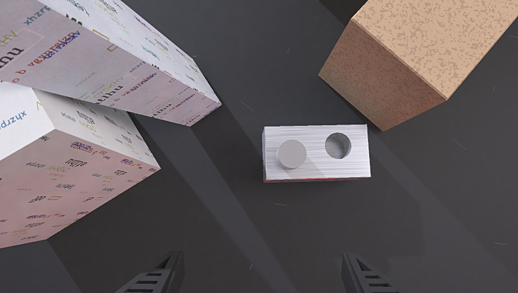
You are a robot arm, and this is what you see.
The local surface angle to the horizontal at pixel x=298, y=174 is 0 degrees.
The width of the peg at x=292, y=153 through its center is 0.7 in.
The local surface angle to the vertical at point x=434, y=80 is 90 degrees.
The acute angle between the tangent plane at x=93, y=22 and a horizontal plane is 77 degrees.
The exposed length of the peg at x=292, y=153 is 0.5 in.
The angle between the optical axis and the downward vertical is 9 degrees.
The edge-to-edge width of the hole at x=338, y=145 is 0.7 in.
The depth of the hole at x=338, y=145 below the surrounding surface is 0.6 in.
